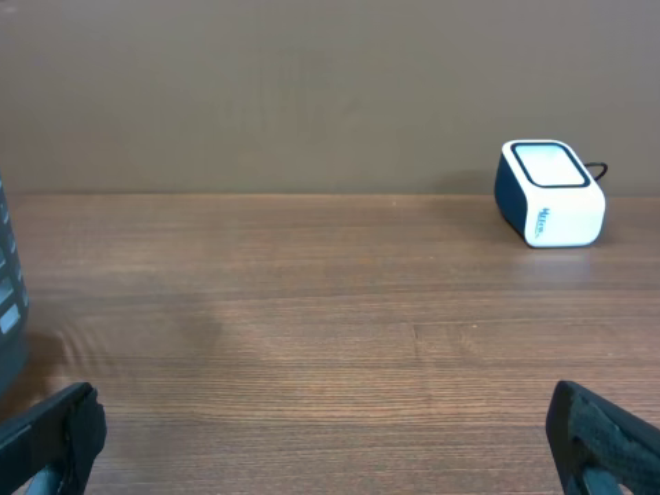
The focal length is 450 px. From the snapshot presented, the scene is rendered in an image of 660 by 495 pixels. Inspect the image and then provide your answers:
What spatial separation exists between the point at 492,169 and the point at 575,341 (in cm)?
31.6

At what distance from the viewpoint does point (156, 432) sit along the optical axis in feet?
0.948

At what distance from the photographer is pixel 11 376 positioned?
0.323m

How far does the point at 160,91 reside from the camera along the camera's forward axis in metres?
0.569

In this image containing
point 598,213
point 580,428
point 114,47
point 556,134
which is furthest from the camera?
point 556,134

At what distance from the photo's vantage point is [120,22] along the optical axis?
52.8 centimetres

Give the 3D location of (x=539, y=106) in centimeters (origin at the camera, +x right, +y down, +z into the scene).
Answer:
(27.2, -18.3, 57.7)

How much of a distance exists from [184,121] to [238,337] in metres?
0.347

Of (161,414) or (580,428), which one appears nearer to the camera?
(580,428)

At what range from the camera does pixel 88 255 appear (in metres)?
0.479

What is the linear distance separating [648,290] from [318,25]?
1.494ft

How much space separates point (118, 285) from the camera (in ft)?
1.414

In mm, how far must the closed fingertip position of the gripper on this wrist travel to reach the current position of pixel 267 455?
207

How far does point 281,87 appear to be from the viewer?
567 mm

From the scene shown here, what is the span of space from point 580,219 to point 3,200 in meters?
0.524

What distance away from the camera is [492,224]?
21.46 inches

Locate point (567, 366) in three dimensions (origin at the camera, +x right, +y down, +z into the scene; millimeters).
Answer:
(183, 92, 343)

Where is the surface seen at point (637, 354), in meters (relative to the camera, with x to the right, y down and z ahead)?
(0.245, 0.085, 0.354)

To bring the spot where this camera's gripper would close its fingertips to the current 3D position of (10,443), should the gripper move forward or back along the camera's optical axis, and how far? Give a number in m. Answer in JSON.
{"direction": "back", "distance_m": 0.027}

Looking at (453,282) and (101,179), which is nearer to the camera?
(453,282)

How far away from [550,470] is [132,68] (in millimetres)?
597

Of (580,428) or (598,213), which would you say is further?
(598,213)

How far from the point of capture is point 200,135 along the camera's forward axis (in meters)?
0.598

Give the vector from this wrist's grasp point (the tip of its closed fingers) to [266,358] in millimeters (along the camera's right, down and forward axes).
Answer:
(-48, 52, 252)

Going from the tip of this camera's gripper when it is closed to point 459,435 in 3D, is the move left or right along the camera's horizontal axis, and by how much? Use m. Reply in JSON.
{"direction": "right", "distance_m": 0.086}

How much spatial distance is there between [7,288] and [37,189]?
38.7 centimetres

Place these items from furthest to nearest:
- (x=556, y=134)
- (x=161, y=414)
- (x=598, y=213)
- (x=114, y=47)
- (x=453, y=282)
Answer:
(x=556, y=134), (x=114, y=47), (x=598, y=213), (x=453, y=282), (x=161, y=414)
